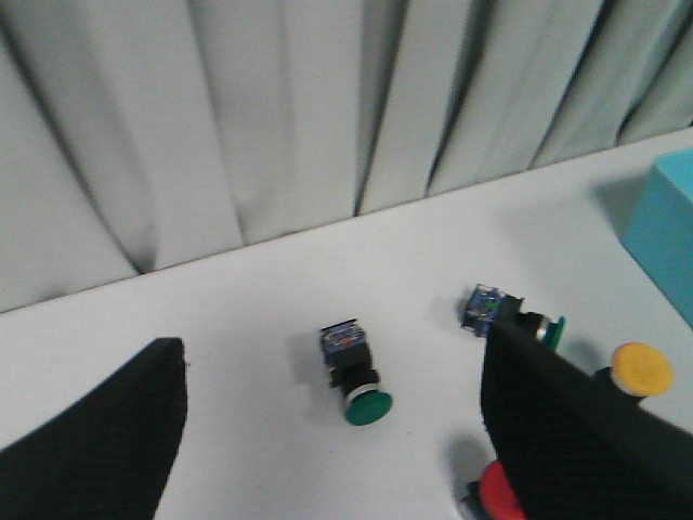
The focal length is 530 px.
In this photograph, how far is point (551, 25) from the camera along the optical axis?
0.417 m

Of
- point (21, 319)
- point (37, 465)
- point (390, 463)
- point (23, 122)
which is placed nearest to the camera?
point (37, 465)

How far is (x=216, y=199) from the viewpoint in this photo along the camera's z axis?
444 millimetres

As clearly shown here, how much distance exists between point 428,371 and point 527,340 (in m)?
0.355

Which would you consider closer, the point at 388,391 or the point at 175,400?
the point at 175,400

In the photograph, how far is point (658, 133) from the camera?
2.054 feet

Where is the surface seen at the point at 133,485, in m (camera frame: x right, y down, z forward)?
(-0.033, 0.039, 0.083)

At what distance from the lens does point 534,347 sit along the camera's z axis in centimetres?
9.7

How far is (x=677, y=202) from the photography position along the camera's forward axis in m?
0.440

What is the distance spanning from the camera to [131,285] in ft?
1.608

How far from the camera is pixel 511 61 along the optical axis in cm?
43.1

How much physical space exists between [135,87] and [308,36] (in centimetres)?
11.4

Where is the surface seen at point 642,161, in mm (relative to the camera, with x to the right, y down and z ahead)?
(337, -85, 611)

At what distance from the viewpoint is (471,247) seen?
53.3 cm

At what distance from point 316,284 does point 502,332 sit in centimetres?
39.8

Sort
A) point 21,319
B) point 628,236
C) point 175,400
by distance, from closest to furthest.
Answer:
point 175,400
point 21,319
point 628,236

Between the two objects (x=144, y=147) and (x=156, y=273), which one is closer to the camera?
(x=144, y=147)

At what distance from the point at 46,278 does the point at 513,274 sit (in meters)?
0.417

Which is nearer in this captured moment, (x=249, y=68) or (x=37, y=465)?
(x=37, y=465)

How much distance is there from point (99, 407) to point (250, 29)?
0.304 m

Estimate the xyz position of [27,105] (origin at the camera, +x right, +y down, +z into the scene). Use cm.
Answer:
(-20.1, -8.2, 33.7)

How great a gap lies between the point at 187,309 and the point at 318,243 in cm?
13.9

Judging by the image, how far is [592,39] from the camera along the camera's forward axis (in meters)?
0.475
